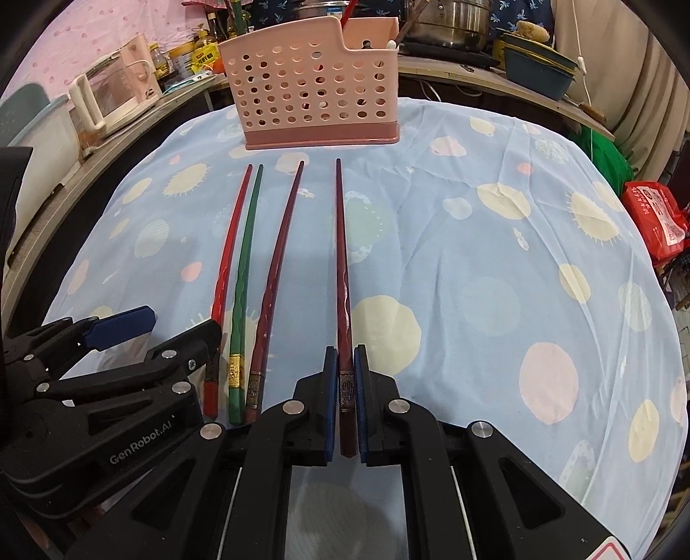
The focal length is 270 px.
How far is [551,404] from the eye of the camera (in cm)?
10.4

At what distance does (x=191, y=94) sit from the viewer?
1.326 ft

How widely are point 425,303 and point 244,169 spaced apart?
0.23m

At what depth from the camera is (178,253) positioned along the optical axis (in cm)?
19.0

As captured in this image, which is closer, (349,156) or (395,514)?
(395,514)

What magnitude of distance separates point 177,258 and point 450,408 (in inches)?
8.63

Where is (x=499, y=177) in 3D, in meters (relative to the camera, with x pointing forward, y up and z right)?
(0.207, 0.106, 0.144)

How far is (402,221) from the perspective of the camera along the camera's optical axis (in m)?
0.18

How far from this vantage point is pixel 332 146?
0.26m

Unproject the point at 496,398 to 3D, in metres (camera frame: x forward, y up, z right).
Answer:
(0.113, -0.056, 0.076)

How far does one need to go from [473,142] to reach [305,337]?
0.27 meters

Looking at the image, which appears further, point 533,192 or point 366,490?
point 533,192

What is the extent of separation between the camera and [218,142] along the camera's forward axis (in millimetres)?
307

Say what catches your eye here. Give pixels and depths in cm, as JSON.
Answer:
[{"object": "cloth", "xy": [496, 267], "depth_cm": 15.6}]

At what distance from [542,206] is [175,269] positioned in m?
0.32

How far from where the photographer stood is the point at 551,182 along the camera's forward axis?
195 mm

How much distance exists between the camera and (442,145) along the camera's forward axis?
241mm

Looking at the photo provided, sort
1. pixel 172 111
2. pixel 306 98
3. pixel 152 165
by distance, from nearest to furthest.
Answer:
pixel 306 98 → pixel 152 165 → pixel 172 111
